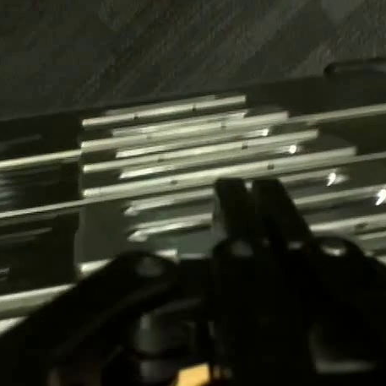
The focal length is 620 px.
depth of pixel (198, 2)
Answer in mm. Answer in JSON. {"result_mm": 1022}
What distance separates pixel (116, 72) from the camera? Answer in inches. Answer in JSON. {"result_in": 40.7}
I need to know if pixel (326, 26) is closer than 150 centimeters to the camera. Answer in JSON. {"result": true}
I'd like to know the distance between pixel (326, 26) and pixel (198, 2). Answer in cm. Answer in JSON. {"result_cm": 22.7}
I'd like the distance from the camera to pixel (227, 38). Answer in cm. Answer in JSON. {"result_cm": 104.7}
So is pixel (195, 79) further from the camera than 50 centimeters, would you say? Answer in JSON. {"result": true}
